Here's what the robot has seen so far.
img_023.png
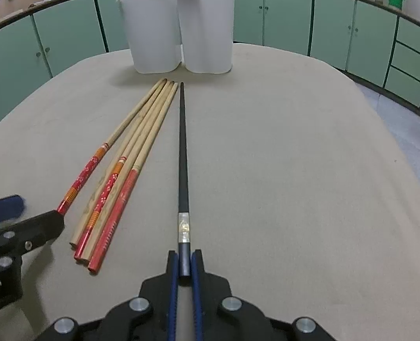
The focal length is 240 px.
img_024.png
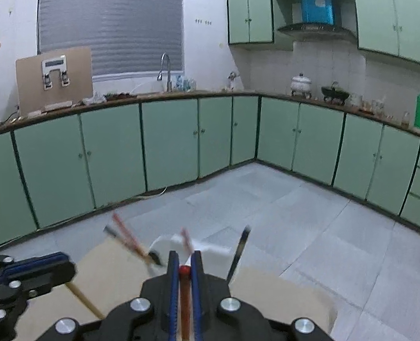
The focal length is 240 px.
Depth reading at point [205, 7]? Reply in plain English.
The distance from the camera to point [205, 7] comes out to 224.3 centimeters.
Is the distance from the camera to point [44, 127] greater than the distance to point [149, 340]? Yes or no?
yes
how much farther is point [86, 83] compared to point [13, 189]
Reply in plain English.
With point [13, 189] set to zero depth, point [86, 83] sits at 36.4 centimeters.
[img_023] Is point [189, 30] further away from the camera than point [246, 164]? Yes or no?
yes
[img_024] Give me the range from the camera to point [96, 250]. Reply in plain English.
Point [96, 250] lies at roughly 52.3 centimeters from the camera.
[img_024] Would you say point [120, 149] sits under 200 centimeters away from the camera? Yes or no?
yes
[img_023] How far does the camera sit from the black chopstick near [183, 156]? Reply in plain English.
Seen from the camera, the black chopstick near [183, 156] lies at a depth of 17.8 centimeters.
